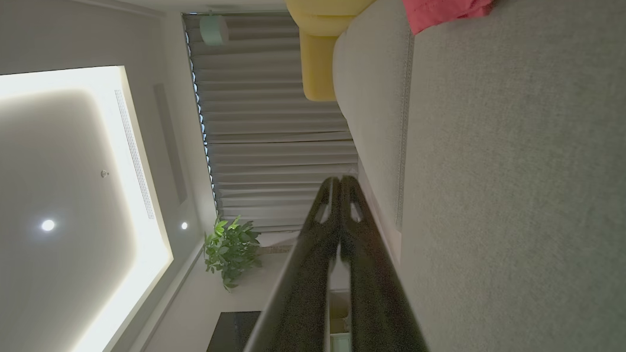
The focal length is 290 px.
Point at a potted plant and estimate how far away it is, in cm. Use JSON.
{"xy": [231, 251], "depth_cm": 338.9}
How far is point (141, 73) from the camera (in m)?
2.955
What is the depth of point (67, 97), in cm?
205.5
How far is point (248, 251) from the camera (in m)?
3.539
